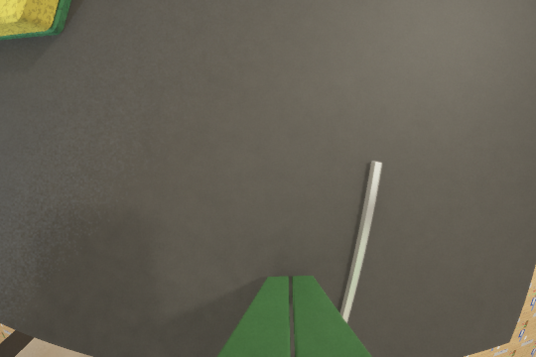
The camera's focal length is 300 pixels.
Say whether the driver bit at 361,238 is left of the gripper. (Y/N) N
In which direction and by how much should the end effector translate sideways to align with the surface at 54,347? 0.307 meters left, more or less.
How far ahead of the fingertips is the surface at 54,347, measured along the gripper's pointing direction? 0.134 meters or so.
